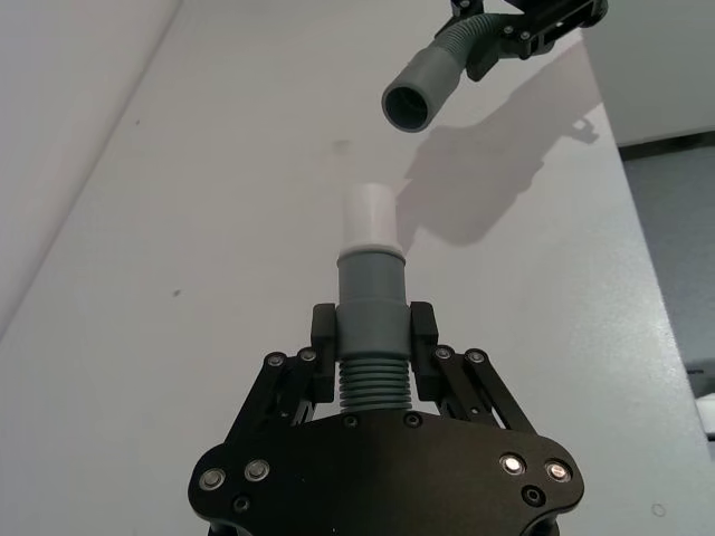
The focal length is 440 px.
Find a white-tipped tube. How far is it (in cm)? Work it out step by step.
Position in the image: (369, 211)
Endpoints: (344, 219), (396, 219)
Size in pixels = 396 − 344 = 52 px
True size ≈ 1.9 cm
Depth = focal length × true size / size in pixels = 440 × 1.9 / 52 = 16.1 cm
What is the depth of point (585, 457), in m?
0.191
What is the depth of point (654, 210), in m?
1.212
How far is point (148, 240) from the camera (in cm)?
34.6
